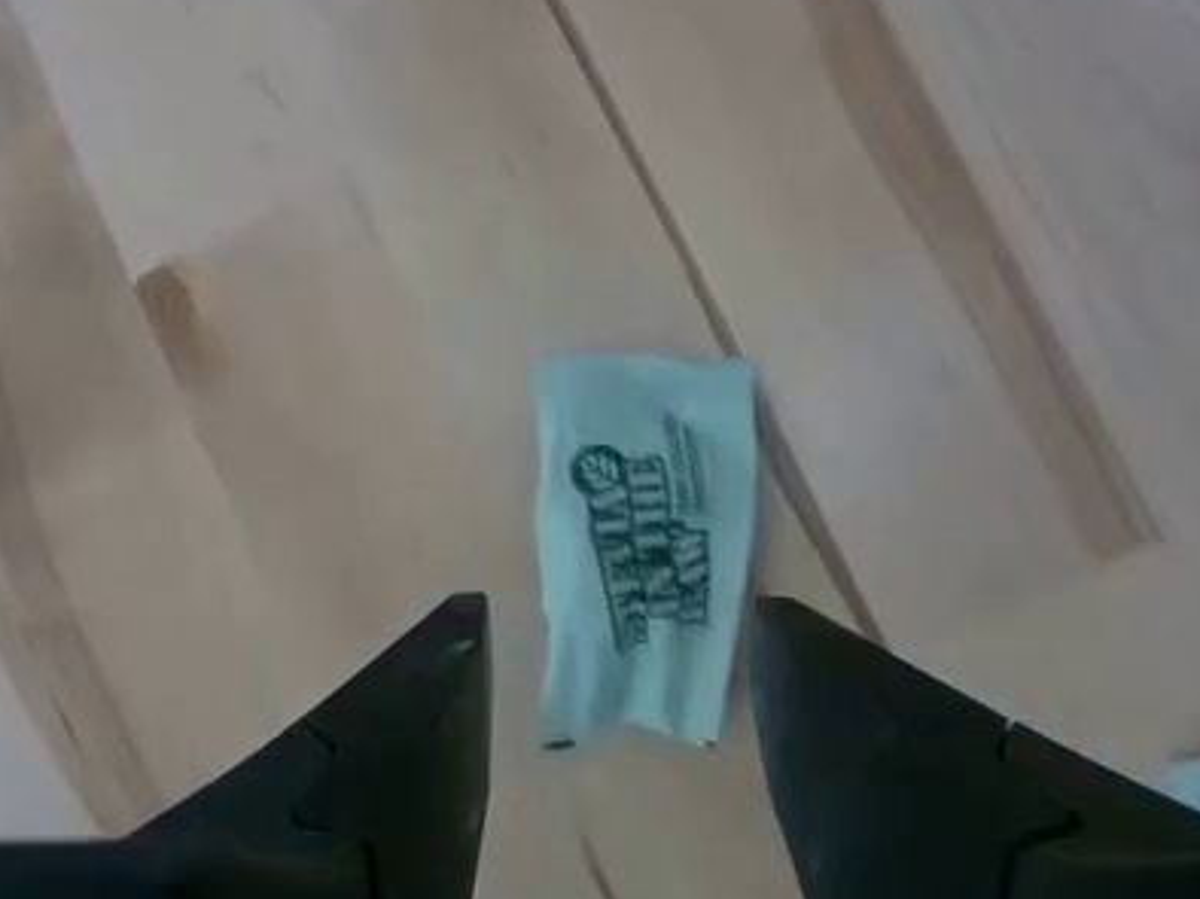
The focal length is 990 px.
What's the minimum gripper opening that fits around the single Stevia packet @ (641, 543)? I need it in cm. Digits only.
3.3

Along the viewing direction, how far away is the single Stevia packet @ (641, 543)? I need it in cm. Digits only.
15.0

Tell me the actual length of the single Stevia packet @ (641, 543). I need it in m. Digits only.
0.058

